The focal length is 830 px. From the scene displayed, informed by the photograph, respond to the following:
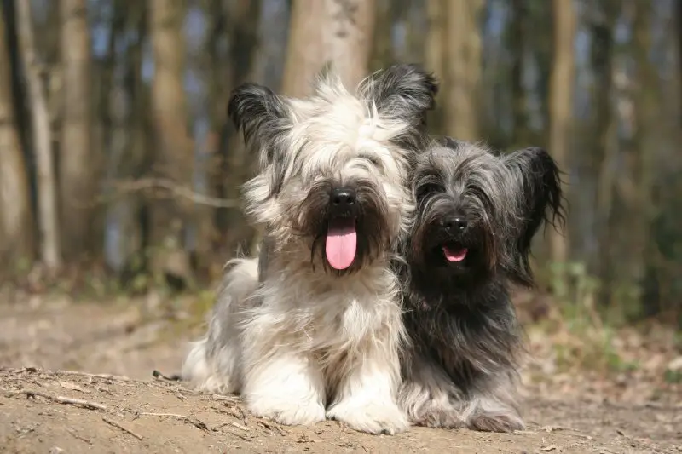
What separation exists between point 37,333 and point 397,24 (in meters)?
17.8

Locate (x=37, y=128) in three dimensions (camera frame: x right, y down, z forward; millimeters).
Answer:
(-5990, -1955, 16500)

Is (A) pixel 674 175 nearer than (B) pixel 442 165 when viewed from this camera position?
No

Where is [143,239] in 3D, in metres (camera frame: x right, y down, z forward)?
(-3.88, 0.25, 16.41)

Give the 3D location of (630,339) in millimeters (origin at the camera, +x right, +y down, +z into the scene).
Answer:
(3475, 1351, 10023)

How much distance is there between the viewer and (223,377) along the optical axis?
5.13 metres

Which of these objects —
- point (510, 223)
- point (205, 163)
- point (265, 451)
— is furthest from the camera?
point (205, 163)

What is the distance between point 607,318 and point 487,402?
6.52 meters

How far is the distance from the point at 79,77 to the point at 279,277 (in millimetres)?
12939

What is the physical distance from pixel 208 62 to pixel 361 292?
18.5m

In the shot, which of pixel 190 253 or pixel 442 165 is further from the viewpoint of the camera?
pixel 190 253

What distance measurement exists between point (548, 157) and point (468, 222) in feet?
2.83

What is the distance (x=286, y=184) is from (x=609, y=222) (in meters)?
17.8

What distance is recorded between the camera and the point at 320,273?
4.35m

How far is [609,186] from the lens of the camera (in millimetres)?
20875

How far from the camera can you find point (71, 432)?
11.5 feet

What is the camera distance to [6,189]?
1524 centimetres

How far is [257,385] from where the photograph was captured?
444 cm

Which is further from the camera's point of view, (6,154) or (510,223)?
(6,154)

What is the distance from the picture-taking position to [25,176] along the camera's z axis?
15531 mm

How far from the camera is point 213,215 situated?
15.5 metres

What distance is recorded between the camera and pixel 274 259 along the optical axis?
446cm

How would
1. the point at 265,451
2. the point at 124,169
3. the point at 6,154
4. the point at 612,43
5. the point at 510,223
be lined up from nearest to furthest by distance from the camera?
the point at 265,451
the point at 510,223
the point at 6,154
the point at 612,43
the point at 124,169
